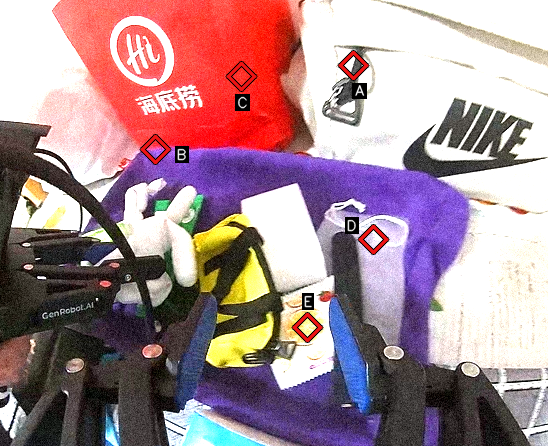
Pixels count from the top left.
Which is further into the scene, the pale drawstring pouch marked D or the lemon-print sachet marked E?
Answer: The pale drawstring pouch
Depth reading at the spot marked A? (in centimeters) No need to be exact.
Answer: 18 cm
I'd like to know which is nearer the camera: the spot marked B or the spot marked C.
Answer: The spot marked C
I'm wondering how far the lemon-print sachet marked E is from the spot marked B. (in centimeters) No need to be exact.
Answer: 27 cm
